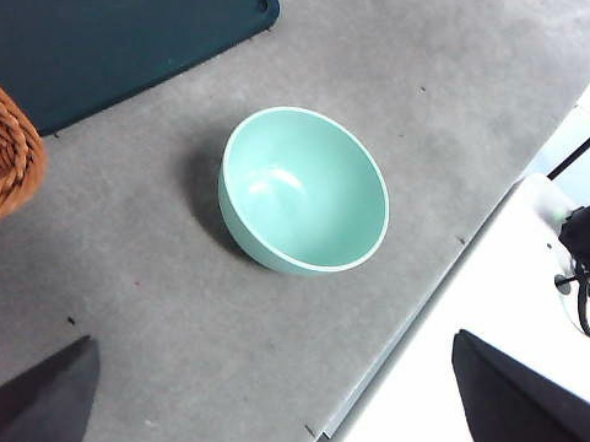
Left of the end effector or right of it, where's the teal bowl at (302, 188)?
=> For the teal bowl at (302, 188), it's right.
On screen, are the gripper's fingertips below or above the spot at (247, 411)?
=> In the photo, the gripper's fingertips are above the spot at (247, 411).
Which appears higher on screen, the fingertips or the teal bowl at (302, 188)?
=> The teal bowl at (302, 188) is higher in the 2D image.
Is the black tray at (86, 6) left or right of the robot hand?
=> From what I can see, left.
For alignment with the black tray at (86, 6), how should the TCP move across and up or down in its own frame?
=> The gripper should go 5.6 in to the left and 2.8 in up.
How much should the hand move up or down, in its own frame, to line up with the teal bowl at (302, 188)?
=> The gripper's vertical error to the teal bowl at (302, 188), expressed in its own frame, is 2.3 in down.
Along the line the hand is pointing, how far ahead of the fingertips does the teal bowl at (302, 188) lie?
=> Roughly 11.7 in.
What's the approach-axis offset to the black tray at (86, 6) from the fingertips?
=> I'd say 13.1 in.
